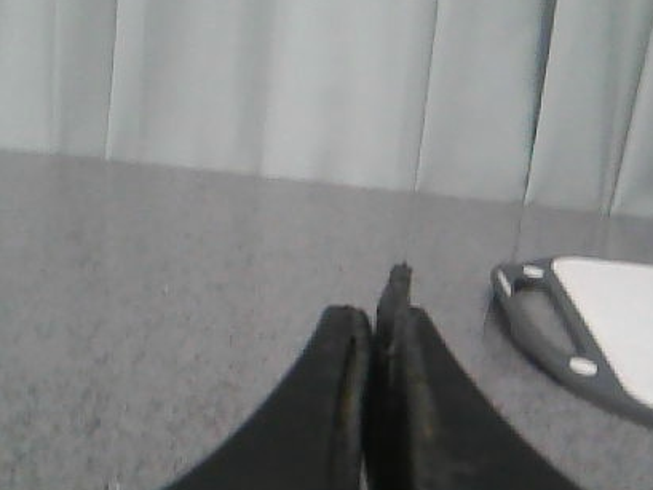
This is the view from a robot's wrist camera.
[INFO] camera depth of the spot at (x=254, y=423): 9 cm.
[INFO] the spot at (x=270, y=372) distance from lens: 42 cm.
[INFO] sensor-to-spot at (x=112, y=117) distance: 80 cm.
